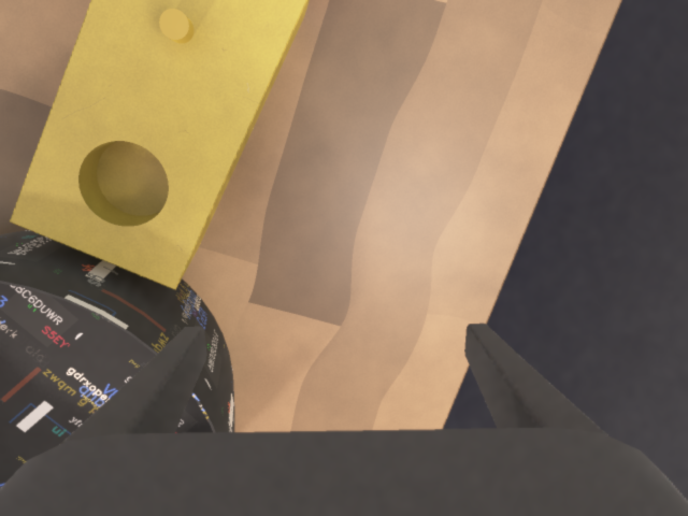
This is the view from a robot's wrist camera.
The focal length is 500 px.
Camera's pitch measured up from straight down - 18 degrees
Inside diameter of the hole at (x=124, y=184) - 3.5 centimeters
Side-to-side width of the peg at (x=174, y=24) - 1.0 centimeters
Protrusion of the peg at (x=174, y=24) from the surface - 1.2 centimeters
